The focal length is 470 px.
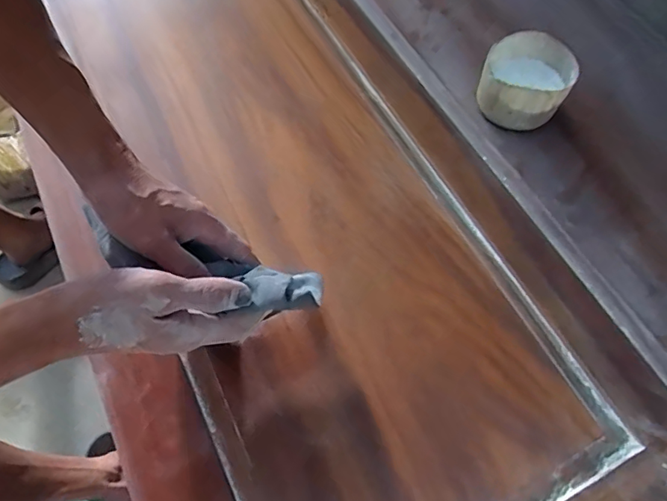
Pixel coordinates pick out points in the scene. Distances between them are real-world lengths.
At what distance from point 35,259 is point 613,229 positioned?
0.99 m

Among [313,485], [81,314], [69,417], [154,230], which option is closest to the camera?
[81,314]

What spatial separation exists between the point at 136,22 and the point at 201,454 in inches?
22.59

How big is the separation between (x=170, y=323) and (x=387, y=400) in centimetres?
22.2

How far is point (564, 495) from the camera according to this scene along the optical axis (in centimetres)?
40.3

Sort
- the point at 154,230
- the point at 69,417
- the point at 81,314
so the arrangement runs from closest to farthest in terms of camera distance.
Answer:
the point at 81,314
the point at 154,230
the point at 69,417

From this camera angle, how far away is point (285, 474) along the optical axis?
417 mm

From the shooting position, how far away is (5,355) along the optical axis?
0.26 m

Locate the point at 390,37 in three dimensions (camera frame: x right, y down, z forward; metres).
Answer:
(0.079, -0.292, 0.644)

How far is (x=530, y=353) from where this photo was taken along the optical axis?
45.2cm

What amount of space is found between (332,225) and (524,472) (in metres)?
0.30

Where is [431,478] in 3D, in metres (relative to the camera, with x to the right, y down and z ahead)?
(0.085, 0.197, 0.407)

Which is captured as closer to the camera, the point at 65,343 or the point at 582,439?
the point at 65,343

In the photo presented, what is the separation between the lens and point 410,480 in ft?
1.34

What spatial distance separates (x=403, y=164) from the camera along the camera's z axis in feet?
1.82

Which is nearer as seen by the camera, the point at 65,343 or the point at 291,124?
the point at 65,343

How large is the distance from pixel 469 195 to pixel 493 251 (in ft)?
0.23

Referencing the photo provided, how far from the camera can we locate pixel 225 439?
42.8cm

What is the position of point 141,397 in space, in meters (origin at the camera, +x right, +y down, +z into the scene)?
(-0.180, 0.137, 0.438)

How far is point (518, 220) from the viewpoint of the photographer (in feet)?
1.71

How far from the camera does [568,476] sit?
1.337 feet

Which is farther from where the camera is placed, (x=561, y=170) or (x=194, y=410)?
(x=561, y=170)

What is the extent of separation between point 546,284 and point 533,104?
0.654ft
